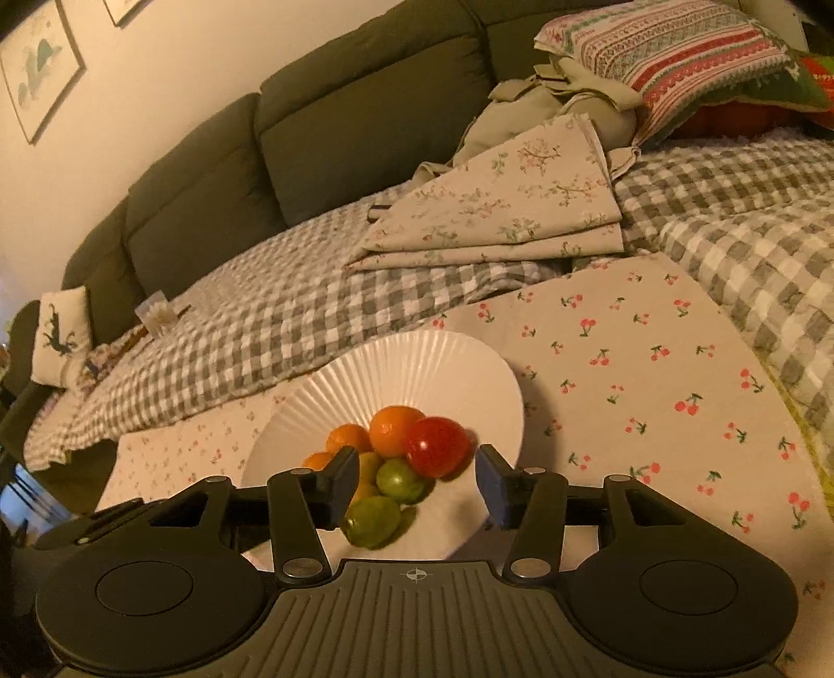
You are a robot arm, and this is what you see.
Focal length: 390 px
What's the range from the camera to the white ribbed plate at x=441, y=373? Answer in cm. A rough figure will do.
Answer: about 29 cm
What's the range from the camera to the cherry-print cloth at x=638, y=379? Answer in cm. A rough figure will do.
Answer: about 22 cm
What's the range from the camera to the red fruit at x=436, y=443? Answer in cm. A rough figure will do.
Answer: about 22 cm
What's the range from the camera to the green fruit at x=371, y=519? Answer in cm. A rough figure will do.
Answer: about 20 cm
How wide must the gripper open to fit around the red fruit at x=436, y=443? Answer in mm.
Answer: about 38 mm
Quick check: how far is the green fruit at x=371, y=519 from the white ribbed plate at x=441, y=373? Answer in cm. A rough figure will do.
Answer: about 12 cm
